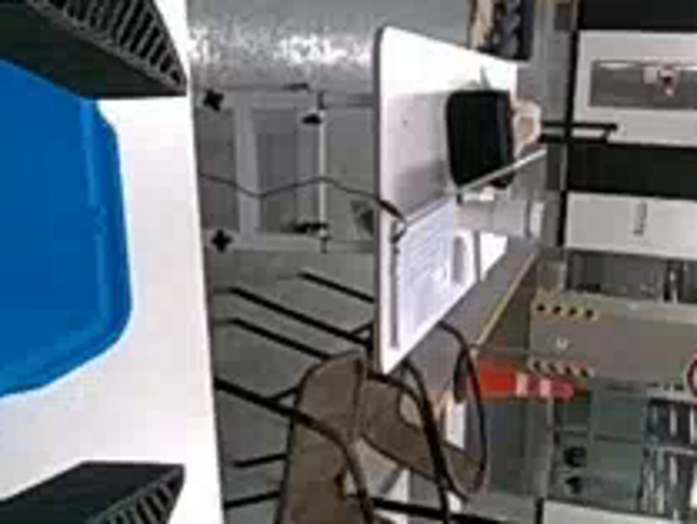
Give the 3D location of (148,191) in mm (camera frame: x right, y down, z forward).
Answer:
(-145, -51, 557)

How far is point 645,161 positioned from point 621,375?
119.99 inches

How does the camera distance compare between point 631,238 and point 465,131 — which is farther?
point 631,238

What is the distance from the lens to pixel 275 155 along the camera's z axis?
7.569ft

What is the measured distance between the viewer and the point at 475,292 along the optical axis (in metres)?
6.023

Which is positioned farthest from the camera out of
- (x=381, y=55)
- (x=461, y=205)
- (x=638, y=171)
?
(x=638, y=171)

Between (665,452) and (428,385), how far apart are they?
7.649 meters

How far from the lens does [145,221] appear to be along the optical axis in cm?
55.7

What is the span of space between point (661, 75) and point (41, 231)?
31.454ft

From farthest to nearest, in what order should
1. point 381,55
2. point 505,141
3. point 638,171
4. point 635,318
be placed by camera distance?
1. point 638,171
2. point 635,318
3. point 505,141
4. point 381,55

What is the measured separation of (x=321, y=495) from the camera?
1.858 m

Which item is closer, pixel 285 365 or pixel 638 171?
pixel 285 365

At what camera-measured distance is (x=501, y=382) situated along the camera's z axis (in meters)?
4.973

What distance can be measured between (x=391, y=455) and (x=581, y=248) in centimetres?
853.8

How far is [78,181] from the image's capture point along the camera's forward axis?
40.2 cm

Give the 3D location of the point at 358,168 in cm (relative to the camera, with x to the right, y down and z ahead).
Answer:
(5.3, -38.8, 304.1)

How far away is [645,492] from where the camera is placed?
424.20 inches

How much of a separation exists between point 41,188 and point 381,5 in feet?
9.940

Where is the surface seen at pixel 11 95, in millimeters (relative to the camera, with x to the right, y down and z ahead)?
(-170, -85, 396)

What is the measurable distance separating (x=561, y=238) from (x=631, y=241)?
0.973 metres

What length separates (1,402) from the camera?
449 mm

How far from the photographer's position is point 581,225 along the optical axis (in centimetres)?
987.5
